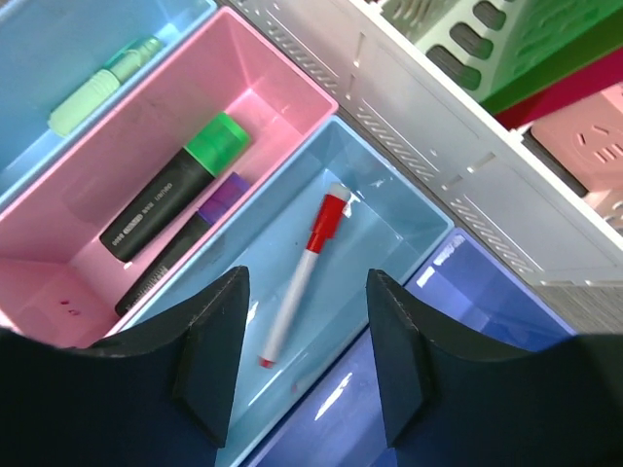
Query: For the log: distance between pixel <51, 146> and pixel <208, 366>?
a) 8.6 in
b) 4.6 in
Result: a) 8.6 in
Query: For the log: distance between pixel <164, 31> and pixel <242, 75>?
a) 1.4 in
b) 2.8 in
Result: b) 2.8 in
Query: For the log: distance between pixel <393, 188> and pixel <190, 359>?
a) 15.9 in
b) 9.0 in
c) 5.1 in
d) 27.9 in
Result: c) 5.1 in
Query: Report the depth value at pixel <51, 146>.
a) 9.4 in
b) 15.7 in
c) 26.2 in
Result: a) 9.4 in
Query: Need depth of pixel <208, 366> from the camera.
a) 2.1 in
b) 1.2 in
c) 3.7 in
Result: c) 3.7 in
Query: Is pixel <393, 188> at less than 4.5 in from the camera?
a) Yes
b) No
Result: b) No
